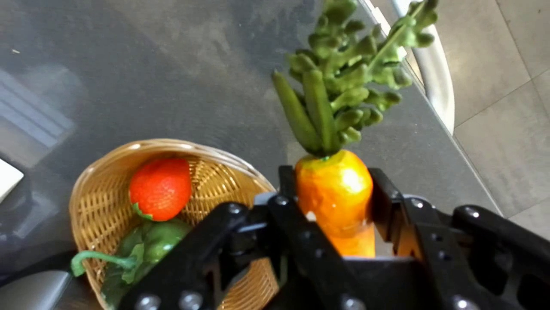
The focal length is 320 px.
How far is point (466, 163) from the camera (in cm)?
26.3
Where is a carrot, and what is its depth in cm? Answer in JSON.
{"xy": [334, 202], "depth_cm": 14.1}
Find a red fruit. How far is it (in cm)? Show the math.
Position in the image: (161, 189)
Opposite edges: (158, 159), (162, 221)
Size in the image = √((162 − 158)² + (221 − 159)²) = 62 px
Actual size ≈ 4.4 cm
Depth = focal length × actual size ÷ size in the image = 320 × 4.4 ÷ 62 = 22.7 cm
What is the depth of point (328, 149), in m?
0.143
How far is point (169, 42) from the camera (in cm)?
20.9
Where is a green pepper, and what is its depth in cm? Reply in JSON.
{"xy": [158, 240], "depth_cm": 22.3}
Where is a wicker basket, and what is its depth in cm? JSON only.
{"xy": [215, 172], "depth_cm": 23.9}
